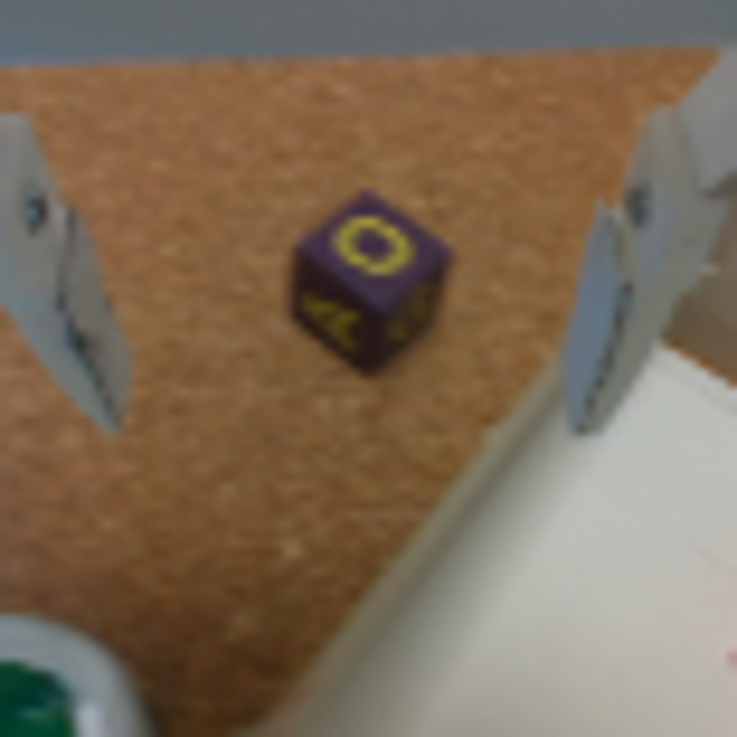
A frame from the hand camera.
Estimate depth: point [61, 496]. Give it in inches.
about 11.0 in
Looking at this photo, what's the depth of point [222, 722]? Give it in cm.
about 24.9 cm
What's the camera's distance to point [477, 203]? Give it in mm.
about 360 mm
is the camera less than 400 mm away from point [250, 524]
yep
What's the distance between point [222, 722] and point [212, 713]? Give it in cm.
about 0.3 cm
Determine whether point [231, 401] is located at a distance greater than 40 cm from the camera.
nope
